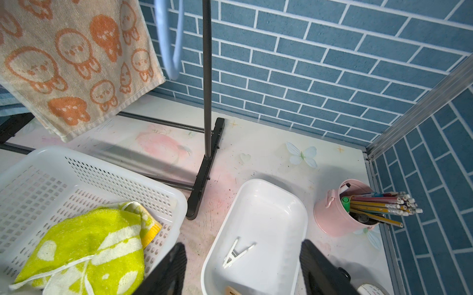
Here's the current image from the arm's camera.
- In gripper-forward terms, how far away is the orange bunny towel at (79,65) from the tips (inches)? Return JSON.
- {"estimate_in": 9.7}
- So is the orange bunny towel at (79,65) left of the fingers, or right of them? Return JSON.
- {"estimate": "left"}
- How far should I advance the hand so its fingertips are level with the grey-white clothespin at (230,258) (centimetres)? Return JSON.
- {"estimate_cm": 16.4}
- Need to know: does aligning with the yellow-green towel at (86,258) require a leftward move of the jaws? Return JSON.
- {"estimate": true}
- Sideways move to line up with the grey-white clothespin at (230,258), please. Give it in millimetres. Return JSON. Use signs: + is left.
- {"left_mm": 20}
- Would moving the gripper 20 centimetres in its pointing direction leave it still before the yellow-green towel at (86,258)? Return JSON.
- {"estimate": false}
